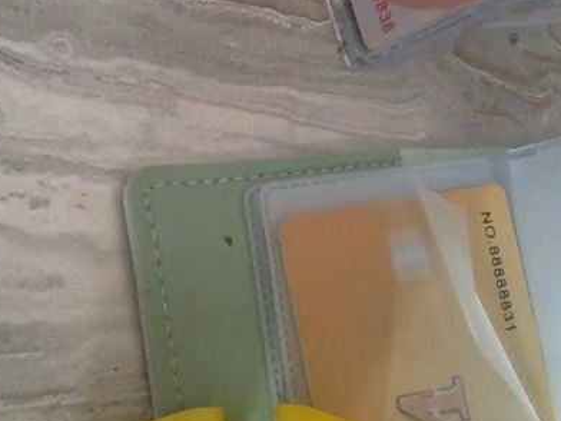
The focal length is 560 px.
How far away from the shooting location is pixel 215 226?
0.100 m

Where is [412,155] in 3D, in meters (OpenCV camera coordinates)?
(0.029, -0.012, 0.129)

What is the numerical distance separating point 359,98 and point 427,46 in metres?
0.027

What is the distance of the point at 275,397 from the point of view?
9.8 centimetres

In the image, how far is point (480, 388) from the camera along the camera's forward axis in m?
0.111

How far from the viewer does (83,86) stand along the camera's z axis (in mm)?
90

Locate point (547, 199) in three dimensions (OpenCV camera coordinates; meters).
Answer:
(0.057, -0.002, 0.124)

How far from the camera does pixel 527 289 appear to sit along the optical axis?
4.76 inches

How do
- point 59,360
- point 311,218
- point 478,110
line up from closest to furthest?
point 59,360
point 311,218
point 478,110

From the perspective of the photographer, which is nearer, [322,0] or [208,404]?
[208,404]

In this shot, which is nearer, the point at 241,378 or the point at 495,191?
the point at 241,378

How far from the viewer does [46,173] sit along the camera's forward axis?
85 millimetres

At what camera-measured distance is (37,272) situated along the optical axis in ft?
0.270

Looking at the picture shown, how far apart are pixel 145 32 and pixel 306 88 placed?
3.5 centimetres

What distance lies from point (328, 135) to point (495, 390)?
0.061 m

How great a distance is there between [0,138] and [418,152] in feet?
0.289

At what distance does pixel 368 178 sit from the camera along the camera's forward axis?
0.364 ft
